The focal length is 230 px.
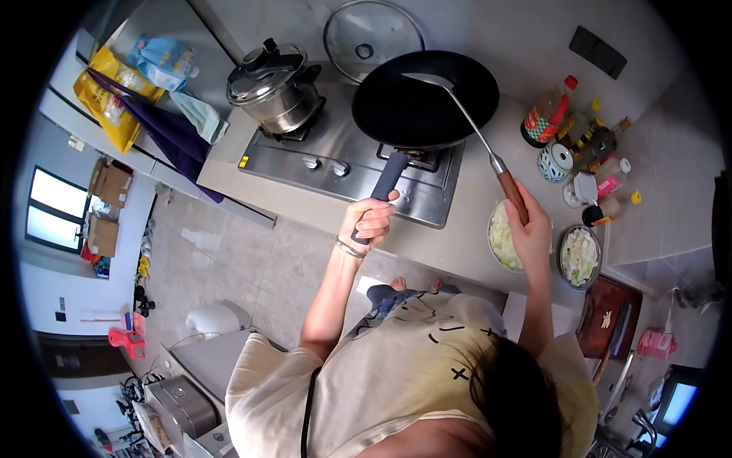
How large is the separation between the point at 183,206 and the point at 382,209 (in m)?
2.570

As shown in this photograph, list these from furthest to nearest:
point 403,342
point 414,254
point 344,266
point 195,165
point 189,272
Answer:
point 189,272 → point 195,165 → point 414,254 → point 344,266 → point 403,342

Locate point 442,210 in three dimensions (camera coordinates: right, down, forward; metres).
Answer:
(0.172, -0.051, 0.584)

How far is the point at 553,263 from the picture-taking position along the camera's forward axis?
0.529 meters

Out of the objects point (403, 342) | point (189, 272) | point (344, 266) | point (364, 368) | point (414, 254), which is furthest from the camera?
point (189, 272)

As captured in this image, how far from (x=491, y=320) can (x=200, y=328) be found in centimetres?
155.0

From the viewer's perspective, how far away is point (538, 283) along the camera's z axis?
0.272 m

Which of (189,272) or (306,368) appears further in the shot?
(189,272)

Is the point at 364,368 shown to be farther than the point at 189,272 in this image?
No

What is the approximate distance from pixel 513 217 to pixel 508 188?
4.5 centimetres

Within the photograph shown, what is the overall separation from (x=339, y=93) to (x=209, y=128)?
56.8 centimetres

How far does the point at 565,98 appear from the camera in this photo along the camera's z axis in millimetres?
376

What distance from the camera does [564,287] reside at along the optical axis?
52.0 cm

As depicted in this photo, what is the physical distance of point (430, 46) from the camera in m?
0.510

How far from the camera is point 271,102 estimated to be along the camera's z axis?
573mm

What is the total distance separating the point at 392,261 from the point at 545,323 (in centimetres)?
120.4

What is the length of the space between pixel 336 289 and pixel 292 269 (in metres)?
1.234

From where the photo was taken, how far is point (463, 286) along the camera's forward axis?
1.328 m

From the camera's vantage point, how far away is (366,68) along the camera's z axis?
71.4 cm

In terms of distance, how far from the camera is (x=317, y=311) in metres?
0.377

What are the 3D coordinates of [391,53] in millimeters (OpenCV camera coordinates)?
(53, -599, 624)

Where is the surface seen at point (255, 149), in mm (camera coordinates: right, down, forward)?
(-427, -291, 721)
